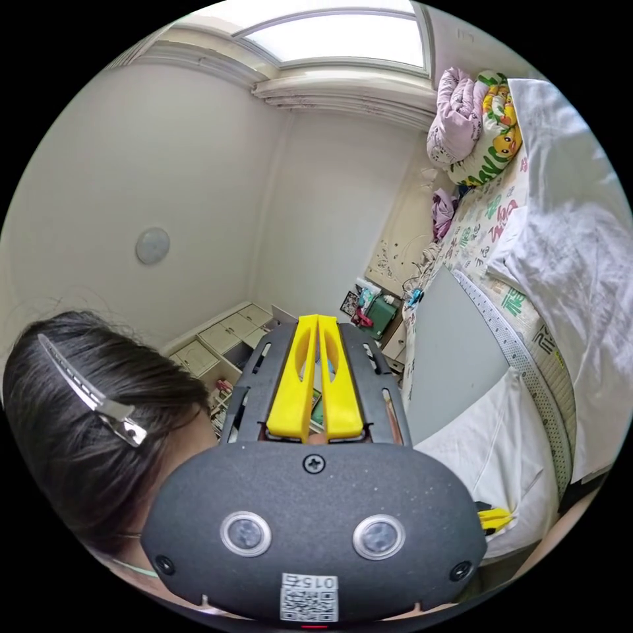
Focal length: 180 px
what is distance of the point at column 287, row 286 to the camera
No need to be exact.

Roughly 11 ft

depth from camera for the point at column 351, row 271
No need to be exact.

Roughly 9 ft

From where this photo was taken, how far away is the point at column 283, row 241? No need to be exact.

Roughly 10 ft

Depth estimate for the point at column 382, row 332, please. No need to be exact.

Roughly 9 ft

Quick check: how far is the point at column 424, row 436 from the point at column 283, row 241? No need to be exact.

Roughly 11 ft

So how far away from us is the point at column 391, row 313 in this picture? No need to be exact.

Roughly 8 ft

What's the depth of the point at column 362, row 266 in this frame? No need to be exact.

Roughly 9 ft

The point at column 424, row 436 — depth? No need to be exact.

Roughly 2 ft

